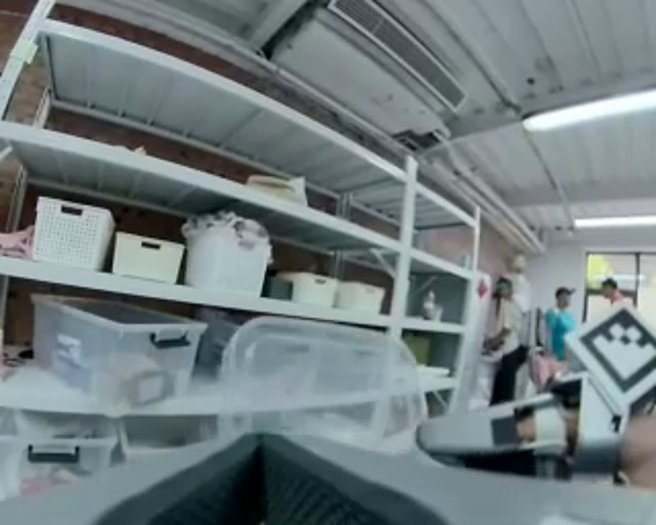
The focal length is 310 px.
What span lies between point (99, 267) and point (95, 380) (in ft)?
1.267

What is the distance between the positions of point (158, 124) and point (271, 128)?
594 millimetres

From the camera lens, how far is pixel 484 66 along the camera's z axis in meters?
2.003

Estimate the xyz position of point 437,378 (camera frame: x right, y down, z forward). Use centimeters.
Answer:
(82.2, 82.4, 220.3)

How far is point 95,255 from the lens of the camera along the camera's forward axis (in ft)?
2.679

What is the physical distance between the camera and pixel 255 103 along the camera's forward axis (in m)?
1.145

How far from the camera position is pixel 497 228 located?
4.406 metres

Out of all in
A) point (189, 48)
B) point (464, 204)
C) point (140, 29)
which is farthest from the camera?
point (464, 204)

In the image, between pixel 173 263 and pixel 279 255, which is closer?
pixel 173 263

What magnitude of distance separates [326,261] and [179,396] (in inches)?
55.32

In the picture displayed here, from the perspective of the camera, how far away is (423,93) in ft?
6.881

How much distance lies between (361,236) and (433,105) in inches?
53.41

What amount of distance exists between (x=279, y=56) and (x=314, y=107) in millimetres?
490

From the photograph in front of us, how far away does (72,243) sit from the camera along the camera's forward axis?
0.772m

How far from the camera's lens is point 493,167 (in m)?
3.462

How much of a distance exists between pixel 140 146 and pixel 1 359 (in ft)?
3.971

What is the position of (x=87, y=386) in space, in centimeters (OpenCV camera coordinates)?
(-72.6, 38.6, 72.0)

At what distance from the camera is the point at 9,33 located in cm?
87.4

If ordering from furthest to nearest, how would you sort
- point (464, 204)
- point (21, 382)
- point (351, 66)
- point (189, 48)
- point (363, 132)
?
point (464, 204), point (363, 132), point (351, 66), point (189, 48), point (21, 382)

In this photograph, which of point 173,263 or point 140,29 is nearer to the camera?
point 173,263

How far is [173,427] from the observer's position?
1.015 m

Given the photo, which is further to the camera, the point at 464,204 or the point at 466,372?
the point at 464,204

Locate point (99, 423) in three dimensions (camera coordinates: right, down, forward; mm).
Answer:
(-805, 593, 835)
